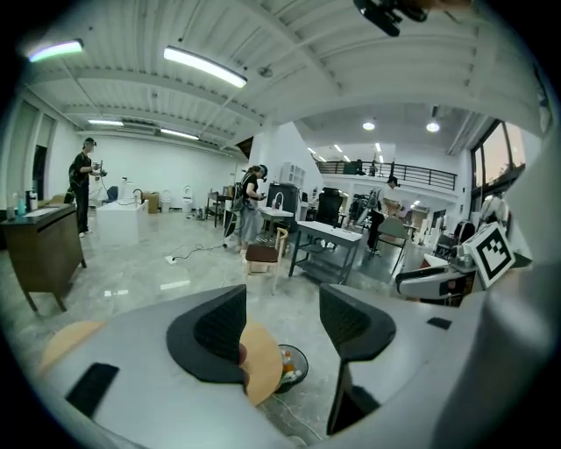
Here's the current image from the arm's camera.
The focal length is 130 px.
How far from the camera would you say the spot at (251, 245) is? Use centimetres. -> 153.7cm
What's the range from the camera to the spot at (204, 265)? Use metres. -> 1.589m
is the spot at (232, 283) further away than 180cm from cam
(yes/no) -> no
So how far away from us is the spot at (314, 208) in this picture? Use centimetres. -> 528.9cm
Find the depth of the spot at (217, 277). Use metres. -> 1.424m
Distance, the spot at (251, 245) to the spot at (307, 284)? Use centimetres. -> 88.9cm
